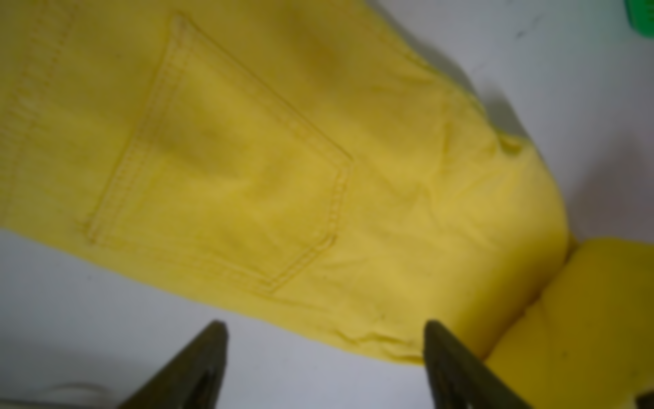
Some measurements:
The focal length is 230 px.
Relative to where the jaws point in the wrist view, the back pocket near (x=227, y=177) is 38 mm up.
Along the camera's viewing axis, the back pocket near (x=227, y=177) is 140 mm out.
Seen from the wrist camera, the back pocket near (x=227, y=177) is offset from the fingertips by 59 mm left.
